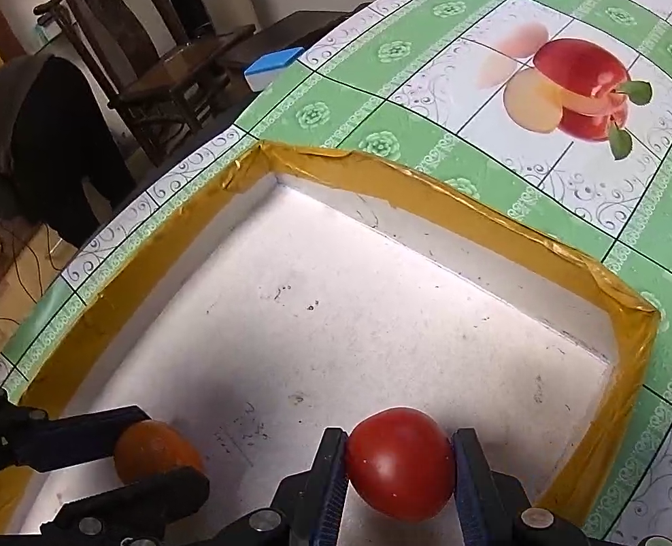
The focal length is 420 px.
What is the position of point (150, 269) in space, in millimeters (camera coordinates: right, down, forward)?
(-86, -4, 180)

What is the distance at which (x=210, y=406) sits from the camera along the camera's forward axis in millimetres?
161

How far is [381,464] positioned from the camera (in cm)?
9.8

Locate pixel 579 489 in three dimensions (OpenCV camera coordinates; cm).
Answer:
(5.9, 5.2, 8.0)

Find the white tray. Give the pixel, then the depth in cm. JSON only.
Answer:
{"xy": [318, 300], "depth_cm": 17.4}

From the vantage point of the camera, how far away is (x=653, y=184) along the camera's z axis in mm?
167

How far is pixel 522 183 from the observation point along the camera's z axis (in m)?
0.18

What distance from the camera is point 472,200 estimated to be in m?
0.13

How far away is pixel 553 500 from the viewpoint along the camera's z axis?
0.286 ft

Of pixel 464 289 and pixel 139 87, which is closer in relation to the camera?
pixel 464 289

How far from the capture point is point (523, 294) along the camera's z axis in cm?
14.0

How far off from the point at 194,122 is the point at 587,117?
1.25 meters

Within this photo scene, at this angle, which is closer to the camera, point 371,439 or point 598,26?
point 371,439

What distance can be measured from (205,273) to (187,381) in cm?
5.4

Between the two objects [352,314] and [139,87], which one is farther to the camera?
[139,87]

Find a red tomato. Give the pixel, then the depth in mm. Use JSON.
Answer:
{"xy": [401, 464], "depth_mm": 96}

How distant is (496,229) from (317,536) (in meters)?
0.10

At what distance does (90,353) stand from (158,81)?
135.5 centimetres

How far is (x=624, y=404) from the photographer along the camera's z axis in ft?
0.28
